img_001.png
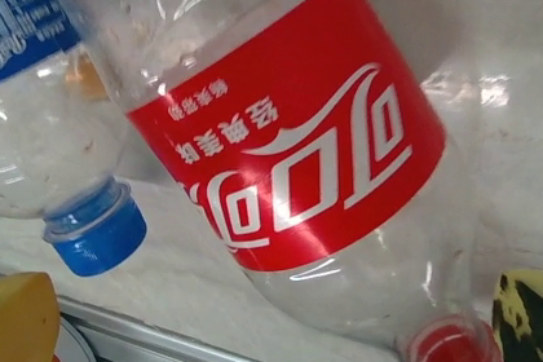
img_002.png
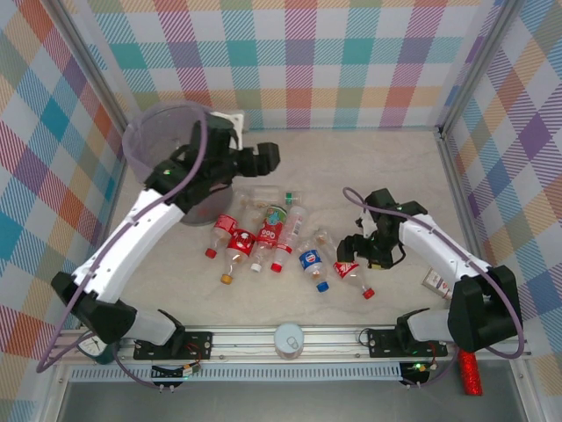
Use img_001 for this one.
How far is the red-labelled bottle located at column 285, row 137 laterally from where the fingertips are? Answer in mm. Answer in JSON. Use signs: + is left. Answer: {"left_mm": -2}
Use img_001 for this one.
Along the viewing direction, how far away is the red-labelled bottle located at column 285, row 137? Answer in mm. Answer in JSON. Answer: {"estimate_mm": 96}
